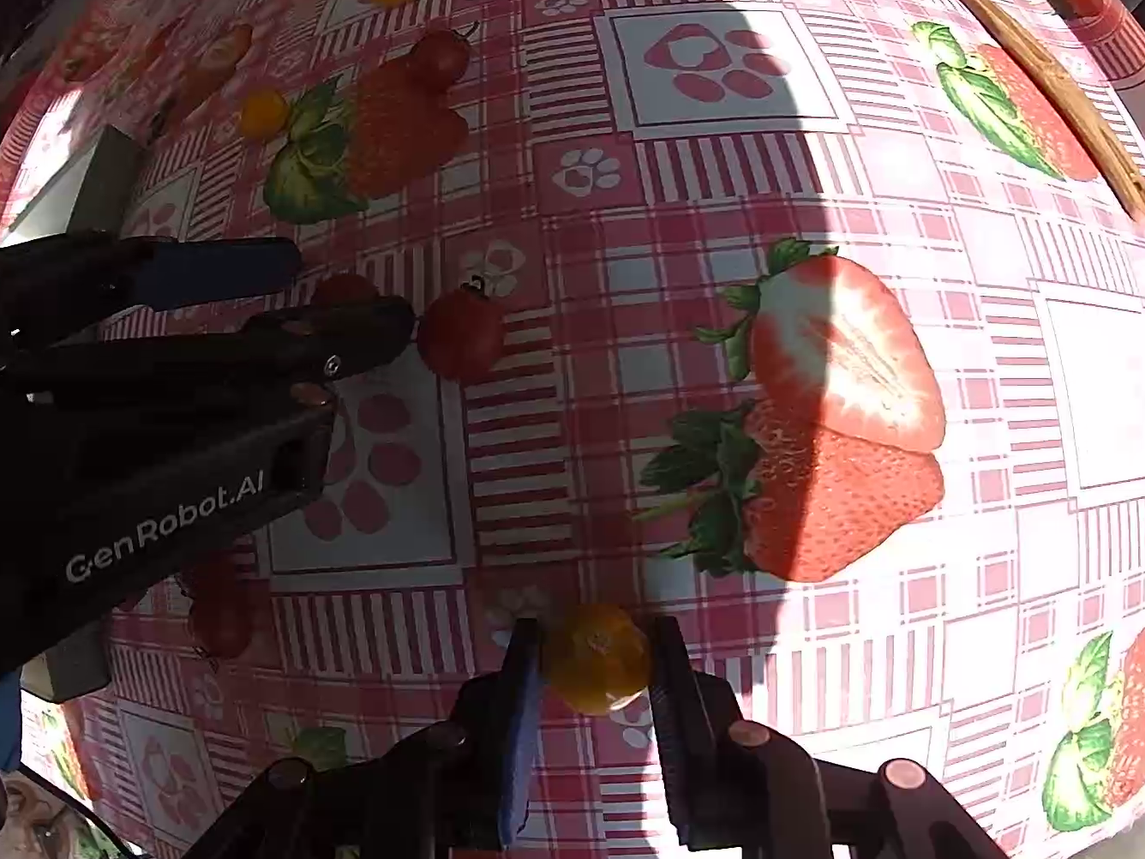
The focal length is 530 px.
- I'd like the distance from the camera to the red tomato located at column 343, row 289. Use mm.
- The z-distance from the camera to the red tomato located at column 343, row 289 is 135 millimetres.
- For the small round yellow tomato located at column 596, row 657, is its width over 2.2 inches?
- no
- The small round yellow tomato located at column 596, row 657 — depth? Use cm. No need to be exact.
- The small round yellow tomato located at column 596, row 657 is at a depth of 11 centimetres.
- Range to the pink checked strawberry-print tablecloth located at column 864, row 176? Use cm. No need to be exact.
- The estimated depth of the pink checked strawberry-print tablecloth located at column 864, row 176 from the camera is 12 centimetres.
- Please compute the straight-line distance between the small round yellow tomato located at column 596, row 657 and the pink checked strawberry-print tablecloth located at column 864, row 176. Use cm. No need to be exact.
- Going straight from the small round yellow tomato located at column 596, row 657 to the pink checked strawberry-print tablecloth located at column 864, row 176 covers 15 centimetres.
